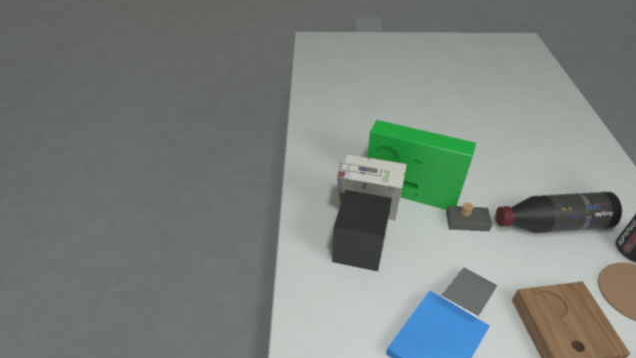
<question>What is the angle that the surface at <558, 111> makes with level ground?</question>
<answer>About 0°.</answer>
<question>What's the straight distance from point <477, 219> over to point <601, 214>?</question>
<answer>About 17 cm.</answer>
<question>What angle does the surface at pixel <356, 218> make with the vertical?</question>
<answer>About 90°.</answer>
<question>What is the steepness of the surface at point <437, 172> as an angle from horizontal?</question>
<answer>About 90°.</answer>
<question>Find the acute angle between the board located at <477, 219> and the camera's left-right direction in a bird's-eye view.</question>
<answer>About 4°.</answer>
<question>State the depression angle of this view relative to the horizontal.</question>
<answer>About 42°.</answer>
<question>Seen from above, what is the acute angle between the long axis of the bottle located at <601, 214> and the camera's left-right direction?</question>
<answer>About 5°.</answer>
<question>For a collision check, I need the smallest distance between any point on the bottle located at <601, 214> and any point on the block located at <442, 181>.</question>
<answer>About 6 cm.</answer>
